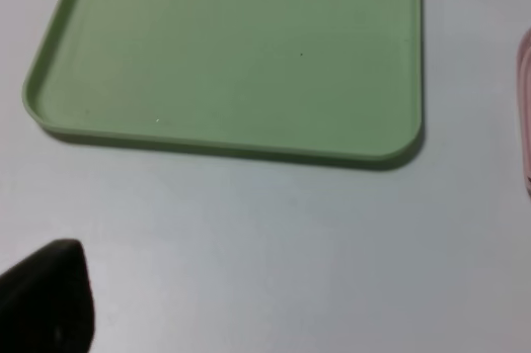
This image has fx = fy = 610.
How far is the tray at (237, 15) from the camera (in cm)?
43.1
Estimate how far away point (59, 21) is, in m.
0.436
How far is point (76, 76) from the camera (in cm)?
41.4
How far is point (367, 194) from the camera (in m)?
0.376
